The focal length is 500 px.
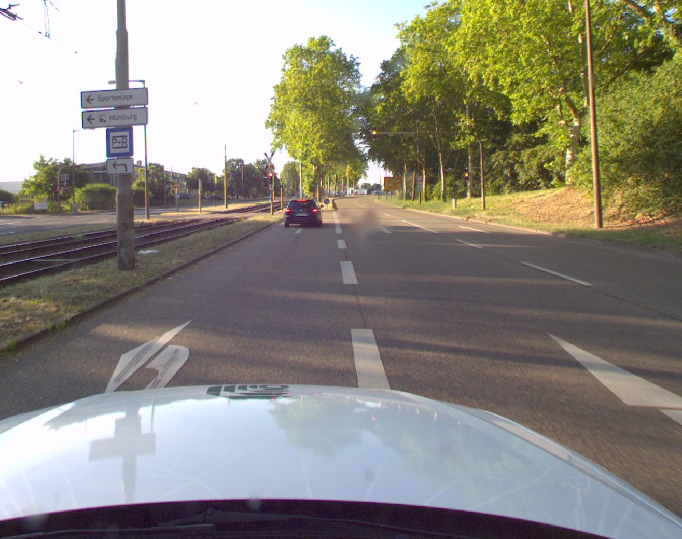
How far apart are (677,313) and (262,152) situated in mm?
29791

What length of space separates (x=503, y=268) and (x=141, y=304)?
7342 mm

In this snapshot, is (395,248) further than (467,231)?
No

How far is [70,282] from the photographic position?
7.50 metres

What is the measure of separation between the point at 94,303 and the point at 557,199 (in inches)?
1112

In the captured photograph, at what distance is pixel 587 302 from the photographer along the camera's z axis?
796 cm

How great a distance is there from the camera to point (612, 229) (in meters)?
19.5

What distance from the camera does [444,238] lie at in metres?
18.6

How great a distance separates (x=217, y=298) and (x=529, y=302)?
4403 millimetres

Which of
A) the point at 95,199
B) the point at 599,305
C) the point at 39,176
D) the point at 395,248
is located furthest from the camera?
the point at 95,199

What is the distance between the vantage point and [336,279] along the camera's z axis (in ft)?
31.0

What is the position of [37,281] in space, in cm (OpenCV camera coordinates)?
(-537, 27, 815)

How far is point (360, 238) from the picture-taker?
1851cm

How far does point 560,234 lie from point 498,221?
7007 mm

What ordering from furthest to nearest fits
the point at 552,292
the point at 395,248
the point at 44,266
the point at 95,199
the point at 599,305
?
1. the point at 95,199
2. the point at 395,248
3. the point at 44,266
4. the point at 552,292
5. the point at 599,305

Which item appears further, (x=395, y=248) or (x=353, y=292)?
(x=395, y=248)

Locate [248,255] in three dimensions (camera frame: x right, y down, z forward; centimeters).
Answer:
(-251, -35, 1308)

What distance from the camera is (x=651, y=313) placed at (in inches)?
290

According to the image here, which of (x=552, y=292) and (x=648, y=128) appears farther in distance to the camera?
(x=648, y=128)

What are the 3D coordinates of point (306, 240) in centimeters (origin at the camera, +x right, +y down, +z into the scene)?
(-136, -101, 1766)

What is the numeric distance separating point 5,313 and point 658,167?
21599 millimetres

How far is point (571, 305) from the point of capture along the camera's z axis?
7705 millimetres

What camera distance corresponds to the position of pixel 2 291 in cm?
755
